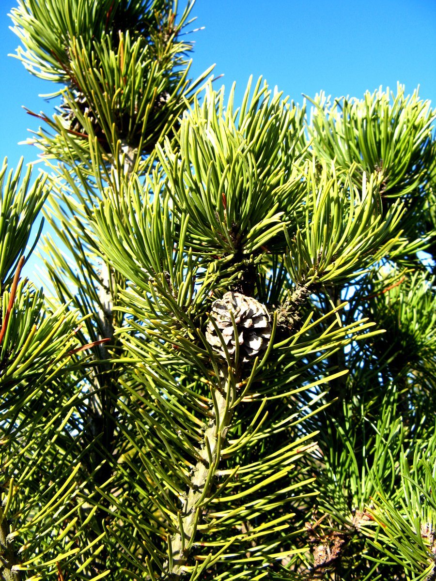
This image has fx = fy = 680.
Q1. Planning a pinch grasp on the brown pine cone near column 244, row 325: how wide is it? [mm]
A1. 41 mm

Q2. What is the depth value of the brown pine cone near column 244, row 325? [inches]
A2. 16 in

